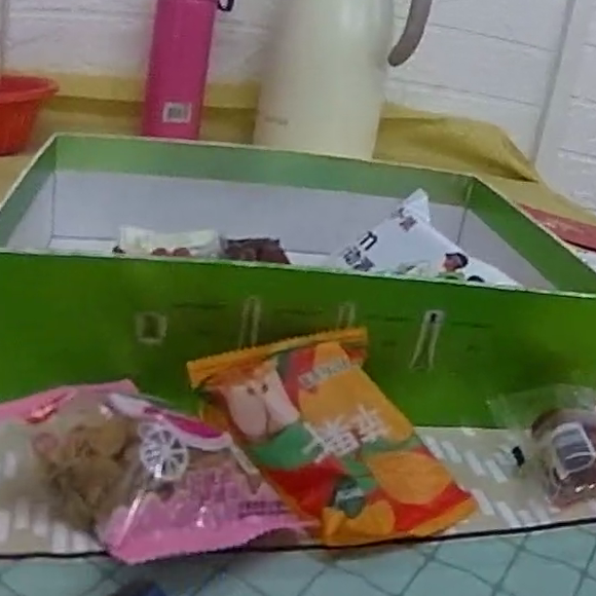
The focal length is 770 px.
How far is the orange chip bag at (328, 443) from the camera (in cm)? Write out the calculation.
True size ≈ 8.8 cm
Edge pixels: (263, 345), (392, 540)
Size in the image = √((392 - 263)² + (540 - 345)²) = 234 px
Depth = focal length · true size / size in the image = 770 · 8.8 / 234 = 29.0 cm
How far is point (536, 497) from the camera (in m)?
0.309
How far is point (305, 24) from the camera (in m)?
0.698
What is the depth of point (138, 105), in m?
0.755
